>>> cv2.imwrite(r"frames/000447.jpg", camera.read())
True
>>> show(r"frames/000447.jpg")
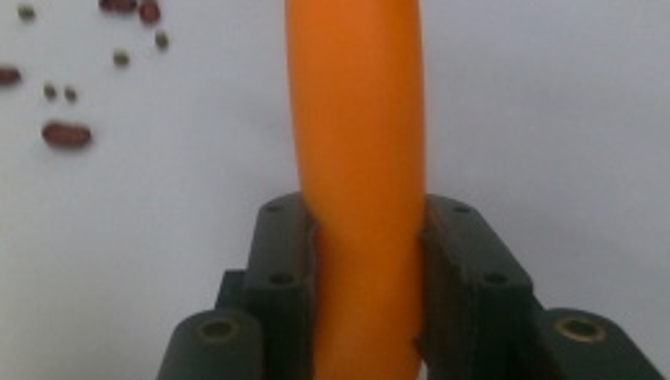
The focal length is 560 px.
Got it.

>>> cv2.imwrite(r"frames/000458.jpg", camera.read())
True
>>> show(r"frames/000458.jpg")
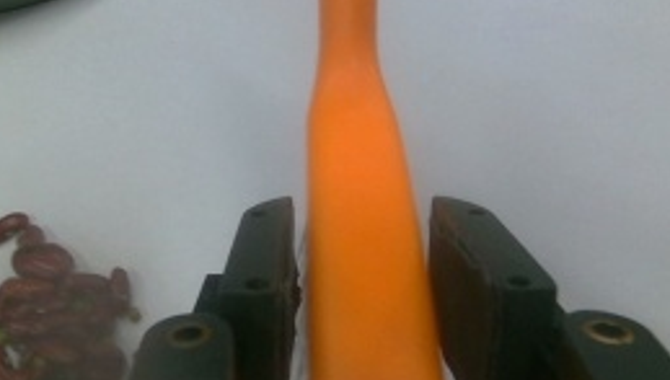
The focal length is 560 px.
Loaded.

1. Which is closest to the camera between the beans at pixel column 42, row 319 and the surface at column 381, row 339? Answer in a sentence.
Weighing the beans at pixel column 42, row 319 against the surface at column 381, row 339 for camera distance, the nearer is the surface at column 381, row 339.
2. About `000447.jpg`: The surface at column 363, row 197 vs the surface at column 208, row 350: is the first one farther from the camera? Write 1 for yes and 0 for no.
1
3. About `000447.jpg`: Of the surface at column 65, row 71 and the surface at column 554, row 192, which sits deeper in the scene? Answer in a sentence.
Comparing the surface at column 65, row 71 with the surface at column 554, row 192, the object at greater depth is the surface at column 65, row 71.
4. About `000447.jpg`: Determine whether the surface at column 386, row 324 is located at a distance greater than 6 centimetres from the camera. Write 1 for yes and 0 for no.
1
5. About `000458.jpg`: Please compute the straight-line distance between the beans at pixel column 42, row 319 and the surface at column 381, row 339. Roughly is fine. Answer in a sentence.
In the real scene, the beans at pixel column 42, row 319 and the surface at column 381, row 339 are separated by 14 centimetres, point to point.
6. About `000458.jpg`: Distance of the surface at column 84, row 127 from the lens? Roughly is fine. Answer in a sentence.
The surface at column 84, row 127 sits 23 centimetres from the camera.
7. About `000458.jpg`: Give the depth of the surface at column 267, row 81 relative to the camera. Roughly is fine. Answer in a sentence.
The camera is separated from the surface at column 267, row 81 by 24 centimetres.
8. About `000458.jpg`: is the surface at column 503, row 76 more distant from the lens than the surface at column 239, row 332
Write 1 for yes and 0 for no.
1
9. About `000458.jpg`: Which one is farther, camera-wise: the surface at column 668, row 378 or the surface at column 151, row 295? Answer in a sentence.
Ranking the surface at column 668, row 378 and the surface at column 151, row 295 by depth, the farther comes out as the surface at column 151, row 295.
